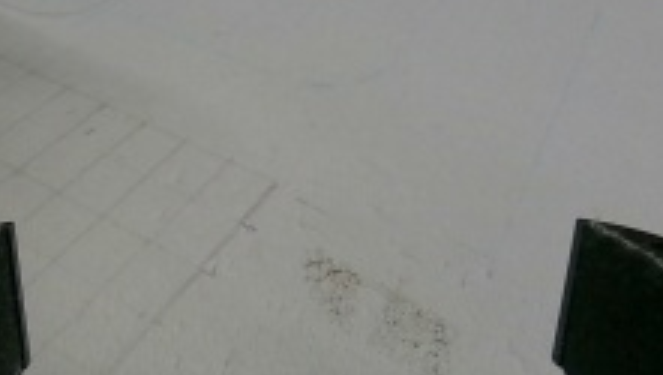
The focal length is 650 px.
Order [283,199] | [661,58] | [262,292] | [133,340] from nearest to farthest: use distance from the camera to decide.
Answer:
1. [133,340]
2. [262,292]
3. [283,199]
4. [661,58]

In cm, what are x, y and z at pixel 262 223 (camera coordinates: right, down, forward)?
(-2.3, 1.2, 21.5)

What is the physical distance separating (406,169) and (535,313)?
0.069m

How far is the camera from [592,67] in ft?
1.051

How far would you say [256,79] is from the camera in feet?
0.901

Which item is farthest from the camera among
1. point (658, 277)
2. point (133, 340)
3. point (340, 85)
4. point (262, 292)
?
point (340, 85)

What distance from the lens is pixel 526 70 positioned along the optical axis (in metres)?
0.311

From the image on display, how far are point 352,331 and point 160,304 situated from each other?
0.184 feet

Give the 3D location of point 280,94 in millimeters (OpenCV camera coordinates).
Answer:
(-22, -38, 270)

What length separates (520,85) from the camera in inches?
11.83

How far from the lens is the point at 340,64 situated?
11.51 inches

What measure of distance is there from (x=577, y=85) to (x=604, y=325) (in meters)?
0.233

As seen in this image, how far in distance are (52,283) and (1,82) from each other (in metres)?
0.109

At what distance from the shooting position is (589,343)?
9.5 cm

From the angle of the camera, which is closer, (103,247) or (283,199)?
(103,247)

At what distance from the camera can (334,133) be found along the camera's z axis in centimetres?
25.6

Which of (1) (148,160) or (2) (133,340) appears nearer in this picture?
(2) (133,340)

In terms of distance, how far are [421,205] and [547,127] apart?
0.078 meters

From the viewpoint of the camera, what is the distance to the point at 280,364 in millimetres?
177

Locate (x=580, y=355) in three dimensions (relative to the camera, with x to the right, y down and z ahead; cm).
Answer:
(3.4, 2.4, 9.7)

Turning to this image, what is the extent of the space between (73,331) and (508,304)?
0.130 meters

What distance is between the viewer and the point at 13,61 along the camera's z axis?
25.9cm

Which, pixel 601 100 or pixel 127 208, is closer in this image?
pixel 127 208
